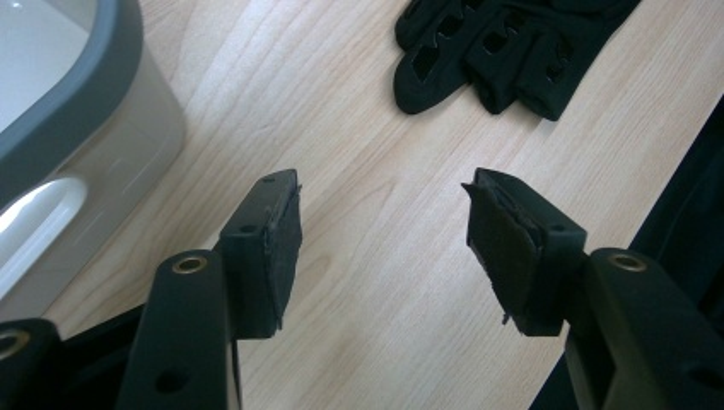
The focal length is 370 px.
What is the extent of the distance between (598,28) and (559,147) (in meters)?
0.068

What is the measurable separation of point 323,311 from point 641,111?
21.5 centimetres

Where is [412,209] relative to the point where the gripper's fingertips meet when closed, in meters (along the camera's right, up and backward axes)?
(0.020, -0.007, -0.079)

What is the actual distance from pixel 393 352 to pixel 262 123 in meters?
0.127

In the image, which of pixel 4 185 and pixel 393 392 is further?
pixel 393 392

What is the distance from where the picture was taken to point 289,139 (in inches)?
7.10

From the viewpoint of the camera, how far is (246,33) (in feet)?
0.600

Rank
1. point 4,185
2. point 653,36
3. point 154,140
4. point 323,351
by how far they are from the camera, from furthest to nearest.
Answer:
point 653,36
point 323,351
point 154,140
point 4,185

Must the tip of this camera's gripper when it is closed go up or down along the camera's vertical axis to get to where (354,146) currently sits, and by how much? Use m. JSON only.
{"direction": "up", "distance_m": 0.025}

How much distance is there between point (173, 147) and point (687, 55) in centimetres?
29.7

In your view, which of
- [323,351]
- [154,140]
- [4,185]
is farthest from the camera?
[323,351]

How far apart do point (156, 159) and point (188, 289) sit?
0.102m

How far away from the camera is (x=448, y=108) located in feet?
0.643

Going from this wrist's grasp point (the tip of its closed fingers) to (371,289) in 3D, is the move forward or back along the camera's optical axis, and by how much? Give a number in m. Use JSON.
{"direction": "forward", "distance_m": 0.071}

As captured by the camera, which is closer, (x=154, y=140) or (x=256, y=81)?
(x=154, y=140)

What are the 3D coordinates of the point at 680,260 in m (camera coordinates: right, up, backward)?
(0.195, -0.034, -0.225)

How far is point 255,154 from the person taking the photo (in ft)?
0.580

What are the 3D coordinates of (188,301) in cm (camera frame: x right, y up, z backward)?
(-3.0, -1.7, -6.4)

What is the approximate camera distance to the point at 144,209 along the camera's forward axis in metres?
0.166

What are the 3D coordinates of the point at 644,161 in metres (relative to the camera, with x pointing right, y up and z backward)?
(0.164, 0.025, -0.213)

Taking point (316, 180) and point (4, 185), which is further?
point (316, 180)

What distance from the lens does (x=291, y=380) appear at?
0.551 ft

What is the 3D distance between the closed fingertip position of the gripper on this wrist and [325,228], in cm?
7.6

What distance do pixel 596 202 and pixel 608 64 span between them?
0.084 metres

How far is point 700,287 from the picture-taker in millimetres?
222

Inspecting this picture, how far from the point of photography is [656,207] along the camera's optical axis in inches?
8.47

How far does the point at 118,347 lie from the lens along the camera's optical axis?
0.068m
